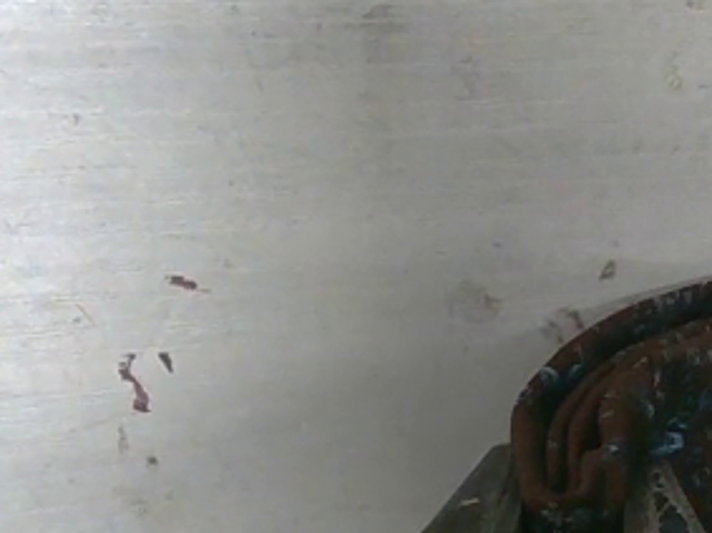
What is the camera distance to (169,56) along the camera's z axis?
0.15 metres

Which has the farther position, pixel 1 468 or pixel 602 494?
pixel 1 468

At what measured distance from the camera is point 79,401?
163mm

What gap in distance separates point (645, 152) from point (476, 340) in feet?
0.12

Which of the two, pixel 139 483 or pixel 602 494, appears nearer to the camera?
pixel 602 494

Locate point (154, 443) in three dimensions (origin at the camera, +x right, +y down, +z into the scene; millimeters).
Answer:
(-28, 26, 165)

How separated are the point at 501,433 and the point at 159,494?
0.166 ft

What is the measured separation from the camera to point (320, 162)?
0.512 ft

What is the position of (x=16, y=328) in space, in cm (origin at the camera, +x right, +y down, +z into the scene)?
(-4.4, 0.9, 16.1)

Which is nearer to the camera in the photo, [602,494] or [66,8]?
[602,494]

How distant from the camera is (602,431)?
132mm

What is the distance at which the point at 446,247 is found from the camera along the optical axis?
0.523 ft

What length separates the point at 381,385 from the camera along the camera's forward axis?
0.539ft

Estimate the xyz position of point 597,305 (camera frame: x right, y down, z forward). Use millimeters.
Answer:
(36, 6, 162)

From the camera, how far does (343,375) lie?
0.537ft

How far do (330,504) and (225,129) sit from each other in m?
0.06

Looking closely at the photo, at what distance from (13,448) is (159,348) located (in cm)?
2.5

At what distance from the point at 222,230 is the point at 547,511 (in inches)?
2.45

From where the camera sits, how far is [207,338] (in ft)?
0.53

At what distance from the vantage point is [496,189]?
0.517 ft

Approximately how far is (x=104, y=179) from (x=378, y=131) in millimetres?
36
